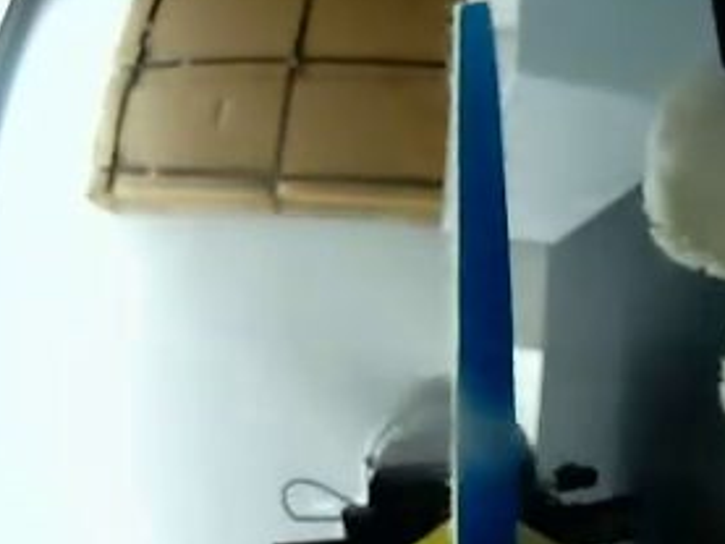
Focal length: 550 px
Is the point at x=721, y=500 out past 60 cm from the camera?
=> no
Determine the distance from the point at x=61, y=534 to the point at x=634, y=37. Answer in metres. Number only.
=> 1.898
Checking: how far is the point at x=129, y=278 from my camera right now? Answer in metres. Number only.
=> 1.543
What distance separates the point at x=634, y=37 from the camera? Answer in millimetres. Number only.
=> 292
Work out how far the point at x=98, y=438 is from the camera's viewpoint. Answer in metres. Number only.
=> 1.490
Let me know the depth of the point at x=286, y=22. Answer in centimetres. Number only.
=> 149.7
